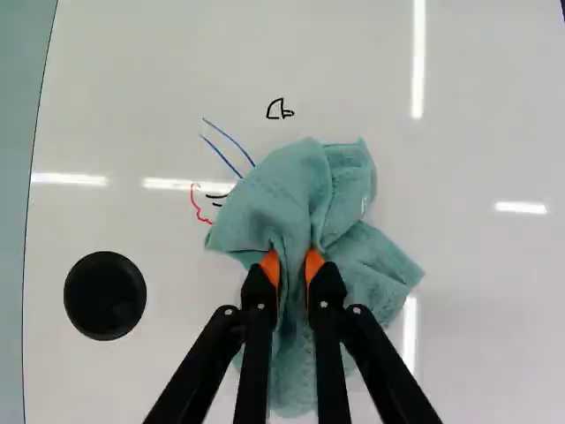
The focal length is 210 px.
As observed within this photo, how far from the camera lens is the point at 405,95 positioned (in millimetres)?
221

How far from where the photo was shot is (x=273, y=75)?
22.4 cm

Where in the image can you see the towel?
(282, 199)

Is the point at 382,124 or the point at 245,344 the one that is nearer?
the point at 245,344

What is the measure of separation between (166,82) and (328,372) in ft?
0.97

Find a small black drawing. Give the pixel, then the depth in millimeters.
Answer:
(280, 109), 222 millimeters

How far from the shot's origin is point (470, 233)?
213 mm

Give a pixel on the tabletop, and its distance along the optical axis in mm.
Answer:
(160, 53), 226 mm

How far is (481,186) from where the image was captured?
0.21m

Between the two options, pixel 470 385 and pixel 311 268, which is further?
pixel 470 385

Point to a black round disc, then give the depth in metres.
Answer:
(104,296), 0.213 metres

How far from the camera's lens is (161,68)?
0.740ft

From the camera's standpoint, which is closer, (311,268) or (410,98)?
(311,268)

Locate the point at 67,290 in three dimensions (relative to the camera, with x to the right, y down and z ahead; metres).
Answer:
(-0.233, 0.073, 0.215)

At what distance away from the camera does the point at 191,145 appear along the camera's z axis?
0.22 m

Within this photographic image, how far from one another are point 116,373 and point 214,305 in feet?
0.41

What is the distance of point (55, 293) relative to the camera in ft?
0.71

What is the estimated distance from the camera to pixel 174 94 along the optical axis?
0.22m

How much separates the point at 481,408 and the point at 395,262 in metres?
0.18

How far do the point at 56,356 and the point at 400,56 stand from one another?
0.49m

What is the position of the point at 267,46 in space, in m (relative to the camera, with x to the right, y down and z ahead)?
(-0.024, -0.188, 0.225)
